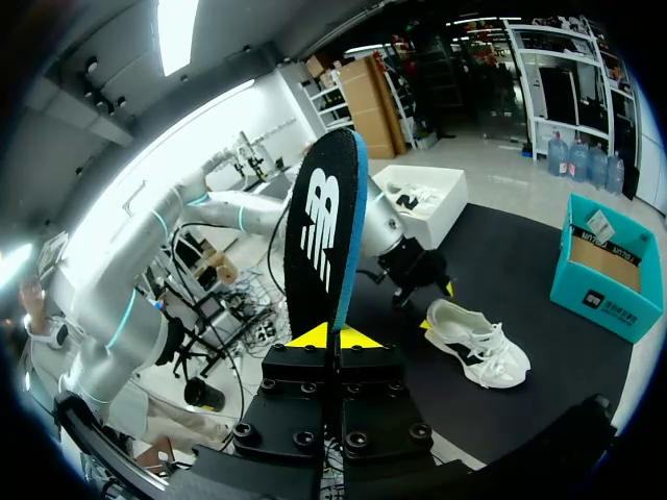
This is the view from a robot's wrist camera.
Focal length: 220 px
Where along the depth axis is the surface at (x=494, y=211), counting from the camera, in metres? 0.647 metres.
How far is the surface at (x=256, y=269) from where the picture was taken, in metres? 2.615 metres.
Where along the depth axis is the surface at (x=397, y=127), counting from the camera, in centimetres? 310.7 centimetres.
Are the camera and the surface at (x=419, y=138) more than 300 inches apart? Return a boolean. False
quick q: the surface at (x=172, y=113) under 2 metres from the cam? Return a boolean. False
